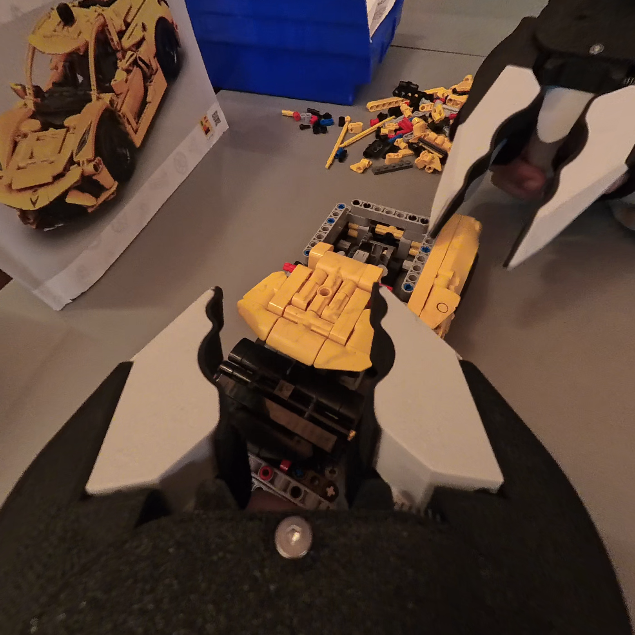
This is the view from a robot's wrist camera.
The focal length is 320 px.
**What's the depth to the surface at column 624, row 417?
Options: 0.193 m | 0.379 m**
0.193 m

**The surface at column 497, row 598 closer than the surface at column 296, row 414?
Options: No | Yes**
Yes

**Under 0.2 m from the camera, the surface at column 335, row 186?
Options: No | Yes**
No

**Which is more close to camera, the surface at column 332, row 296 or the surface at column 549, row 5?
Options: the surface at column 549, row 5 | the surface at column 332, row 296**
the surface at column 332, row 296

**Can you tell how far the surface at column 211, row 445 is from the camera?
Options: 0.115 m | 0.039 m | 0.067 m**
0.067 m

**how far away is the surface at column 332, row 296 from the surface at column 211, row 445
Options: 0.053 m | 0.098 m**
0.098 m

